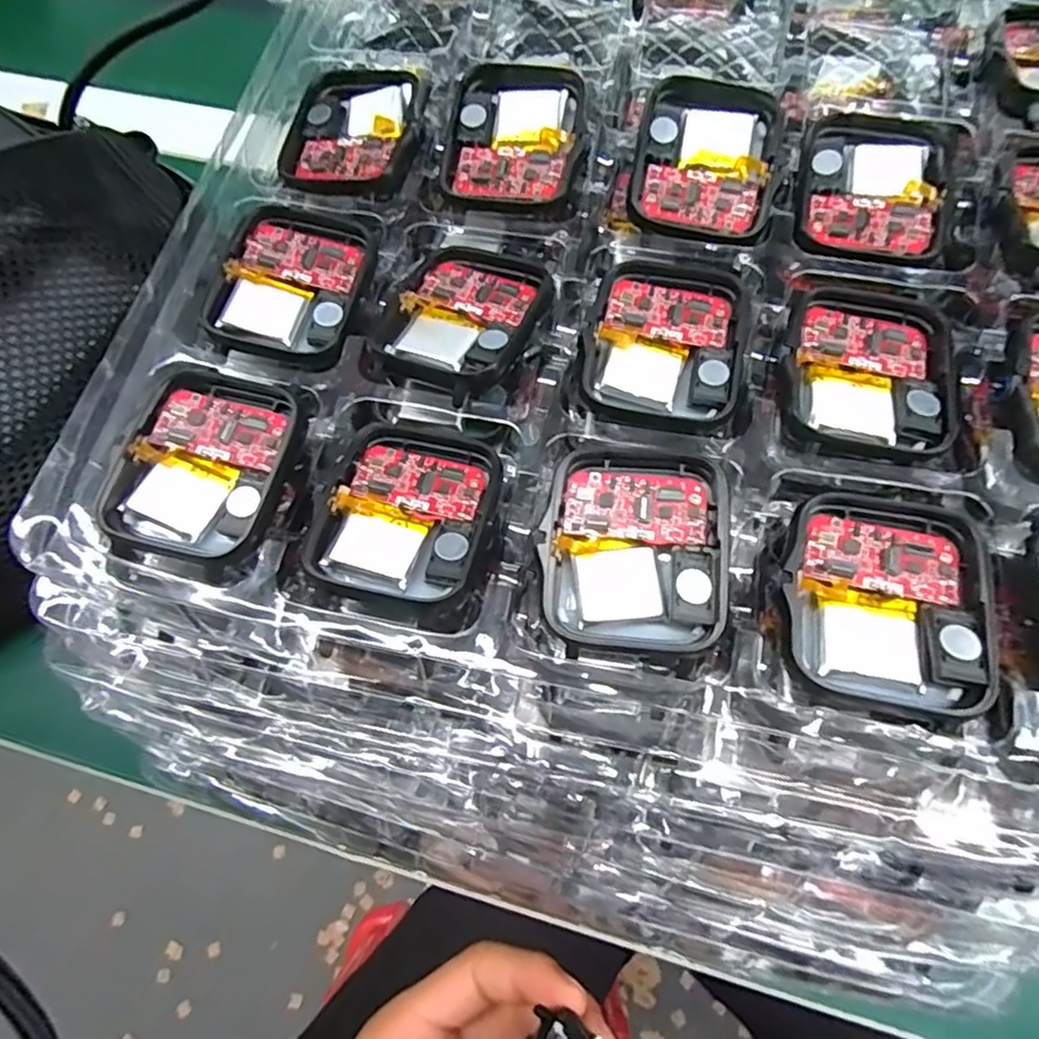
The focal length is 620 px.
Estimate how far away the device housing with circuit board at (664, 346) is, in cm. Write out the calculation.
Endpoints: (665, 263), (665, 429)
Actual span ≈ 4.1 cm
Apparent span = 429 − 263 = 166 px
Depth = focal length × actual span ÷ apparent span = 620 × 4.1 ÷ 166 = 15.3 cm
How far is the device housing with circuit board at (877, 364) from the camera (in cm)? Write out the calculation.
Endpoints: (778, 375), (953, 374)
Actual span ≈ 4.1 cm
Apparent span = √((953 − 778)² + (375 − 374)²) = 175 px
Depth = focal length × actual span ÷ apparent span = 620 × 4.1 ÷ 175 = 14.5 cm
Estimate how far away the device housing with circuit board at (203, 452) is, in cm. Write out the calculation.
Endpoints: (232, 380), (166, 555)
Actual span ≈ 4.3 cm
Apparent span = √((232 − 166)² + (555 − 380)²) = 187 px
Depth = focal length × actual span ÷ apparent span = 620 × 4.3 ÷ 187 = 14.3 cm
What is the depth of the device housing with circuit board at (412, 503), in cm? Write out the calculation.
Endpoints: (435, 424), (366, 592)
Actual span ≈ 4.1 cm
Apparent span = √((435 − 366)² + (592 − 424)²) = 182 px
Depth = focal length × actual span ÷ apparent span = 620 × 4.1 ÷ 182 = 14.0 cm
